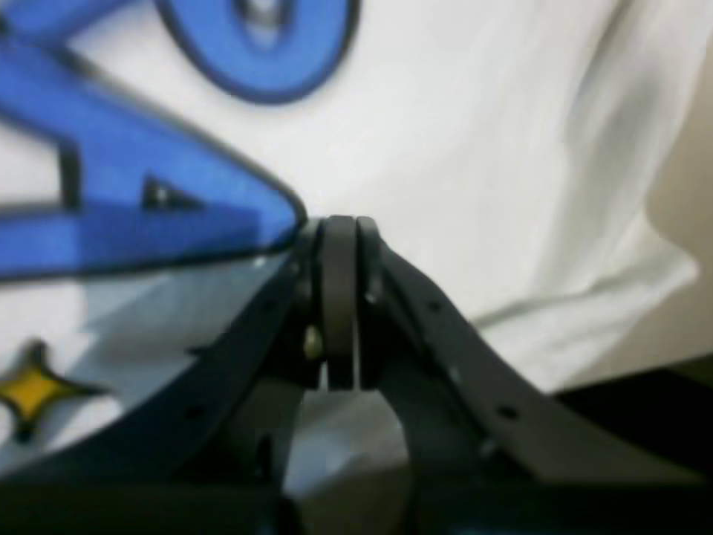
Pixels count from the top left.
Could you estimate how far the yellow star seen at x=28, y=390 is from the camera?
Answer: 104 millimetres.
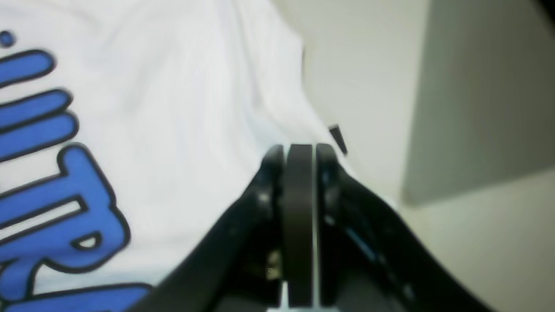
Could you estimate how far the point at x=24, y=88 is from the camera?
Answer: 248 millimetres.
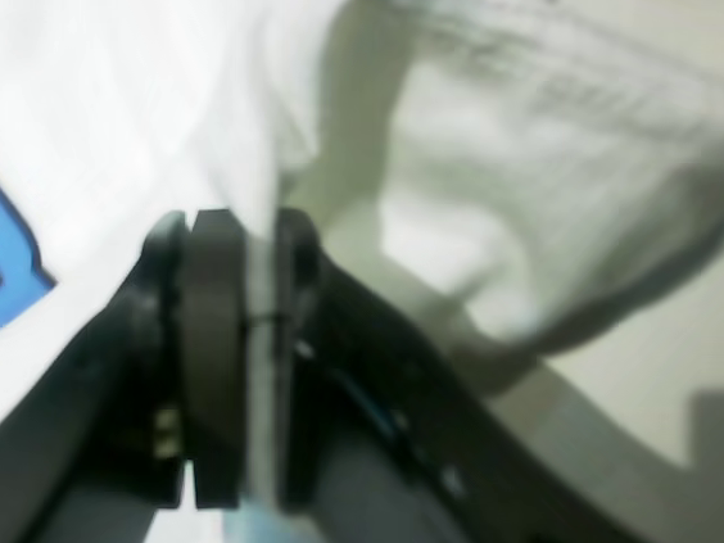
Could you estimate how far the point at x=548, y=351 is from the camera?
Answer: 140 millimetres.
